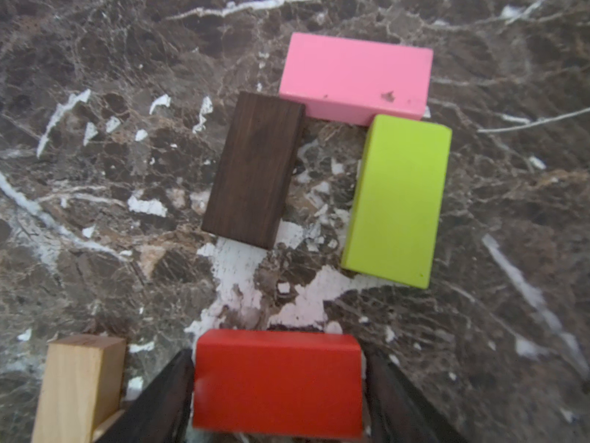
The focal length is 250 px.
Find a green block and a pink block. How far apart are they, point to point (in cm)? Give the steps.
Green block: pixel (398, 199), depth ≈ 9.5 cm
Pink block: pixel (354, 76), depth ≈ 10.4 cm
Offset across the image ≈ 5.1 cm
Depth offset = 10.4 - 9.5 = 0.9 cm
Distance = √(offset across the image² + depth offset²) = √(5.1² + 0.9²) = 5.2 cm
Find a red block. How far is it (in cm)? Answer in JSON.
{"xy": [277, 383], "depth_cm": 8.7}
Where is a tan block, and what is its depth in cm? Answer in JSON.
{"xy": [80, 387], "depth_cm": 9.7}
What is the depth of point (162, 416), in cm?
7.1
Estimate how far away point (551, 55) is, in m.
0.113
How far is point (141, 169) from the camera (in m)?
0.124
